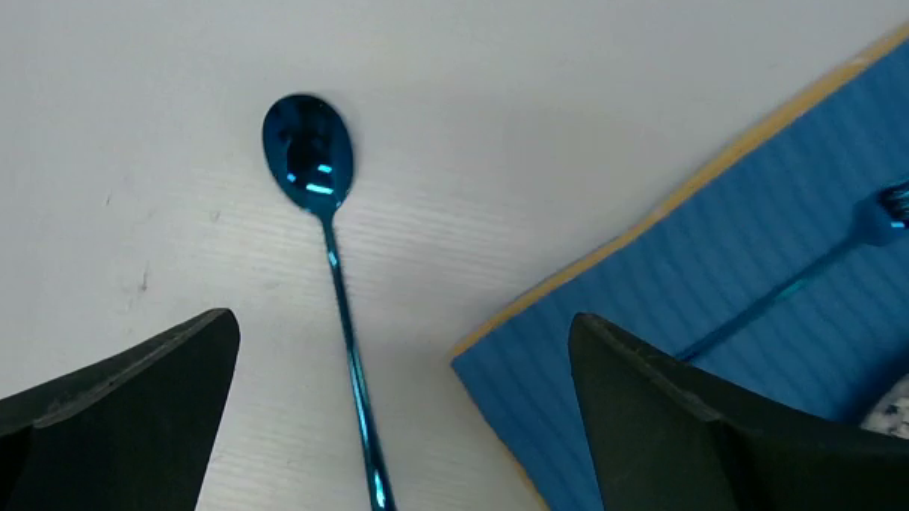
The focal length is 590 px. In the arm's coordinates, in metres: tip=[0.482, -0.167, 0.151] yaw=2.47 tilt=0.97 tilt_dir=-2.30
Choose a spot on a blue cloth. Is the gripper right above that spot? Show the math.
Blue cloth: pixel (824, 353)
Spot straight below the gripper: (393, 315)
Offset right in the picture ~ 0.204 m
Offset up in the picture ~ -0.018 m
Picture right, in the arm's axes = (cos(yaw), sin(yaw)) = (cos(2.47), sin(2.47)) = (-0.783, 0.622)
Picture up, in the arm's axes = (-sin(yaw), cos(yaw)) = (-0.622, -0.783)
Move = offset right * picture right + offset up * picture up = 0.204 * (-0.783, 0.622) + (-0.018) * (-0.622, -0.783) = (-0.149, 0.141) m
Target = tip + move = (0.482, -0.167) + (-0.149, 0.141) = (0.333, -0.026) m
Length of the move = sqrt((-0.149)**2 + 0.141**2) = 0.205 m
Lined up (within 0.02 m)? 0.205 >= 0.02, so no
